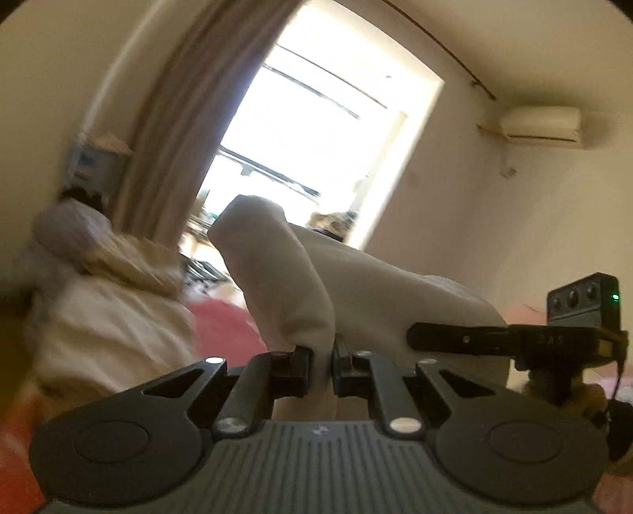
Q1. Depth estimate for the cream-white garment at pixel (285,277), please. In feet, please.
A1. About 0.4 ft

Q2. Depth to the curtain at pixel (186,131), please. In feet, please.
A2. About 4.6 ft

Q3. Which one's nearer, point (284,50) or point (413,121)?
A3. Point (413,121)

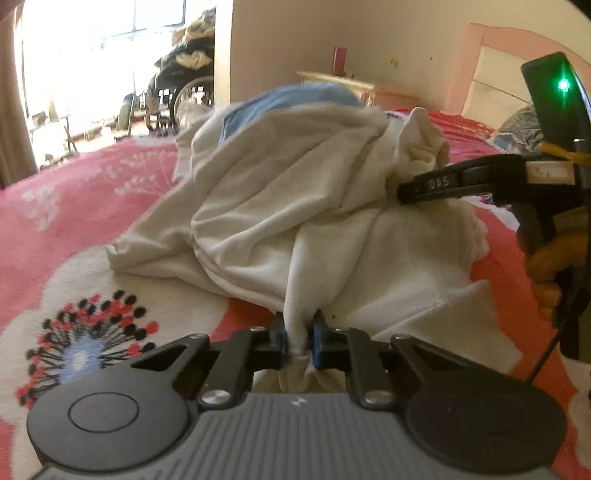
Q4. Depth estimate for point (82,349), please. In feet, please.
A4. About 0.5 ft

Q5. Depth to the red floral bed at pixel (74,192), please. In feet, please.
A5. About 1.0 ft

Q6. Which one's nearer, point (185,236) or point (253,41)?
A6. Point (185,236)

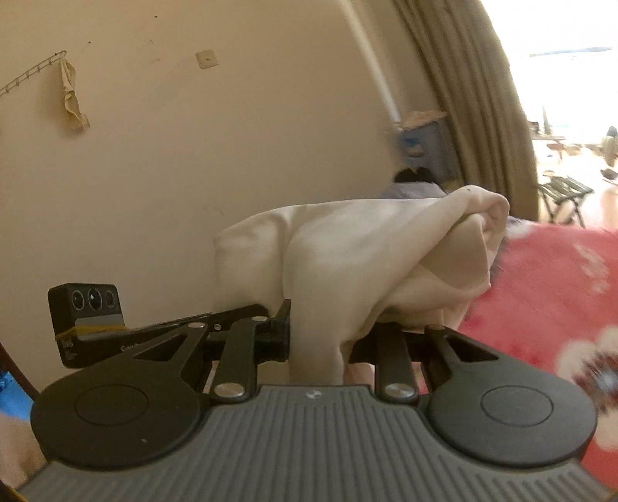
Q7. Depth estimate for the red flowered bedspread at pixel (549,278), please. In feet, please.
A7. About 1.6 ft

Q8. Depth to point (208,182), please. In feet, please.
A8. About 3.6 ft

Q9. Which one's nearer, point (207,189) or point (400,60)?
A9. Point (207,189)

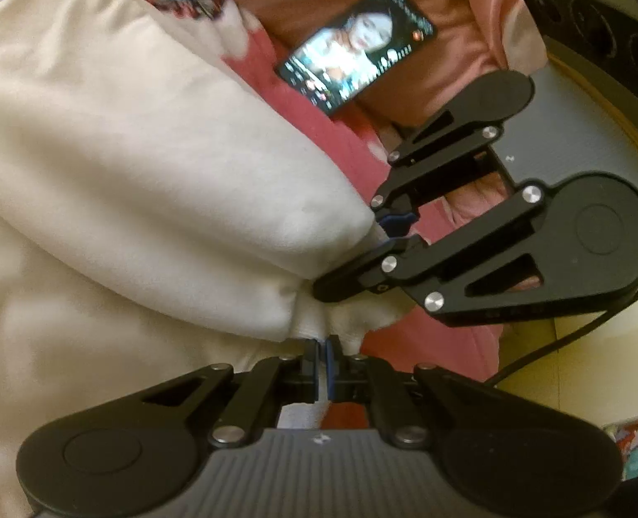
Q10. Depth estimate for point (495,105), please. In feet, please.
A10. About 0.3 ft

Q11. Depth to point (169,517), please. In feet, please.
A11. About 0.1 ft

Q12. Which one's nearer, the pink spread at pixel (331,129) or point (92,308)?
A12. Point (92,308)

